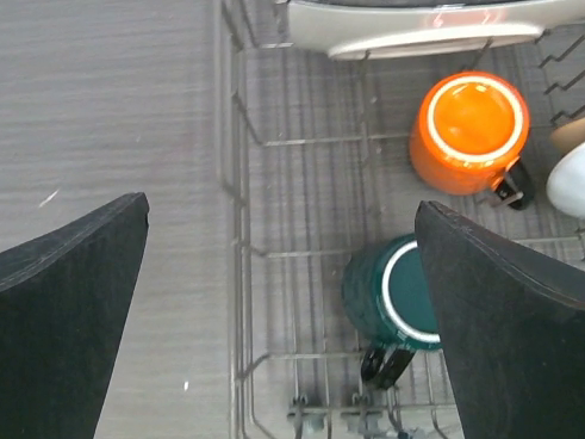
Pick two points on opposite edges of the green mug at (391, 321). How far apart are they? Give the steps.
Physical span ≈ 8.5 cm
Endpoints: (374, 250), (403, 369)
Span in pixels = √((403 - 374)² + (369 - 250)²) = 122 px
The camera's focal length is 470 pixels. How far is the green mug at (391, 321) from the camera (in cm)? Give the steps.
Depth = focal length × physical span / span in pixels = 470 × 8.5 / 122 = 32.7 cm
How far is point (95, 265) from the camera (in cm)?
11.2
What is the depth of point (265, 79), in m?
0.519
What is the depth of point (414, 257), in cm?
33.0
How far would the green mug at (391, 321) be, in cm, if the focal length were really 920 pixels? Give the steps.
Depth = focal length × physical span / span in pixels = 920 × 8.5 / 122 = 64.1 cm
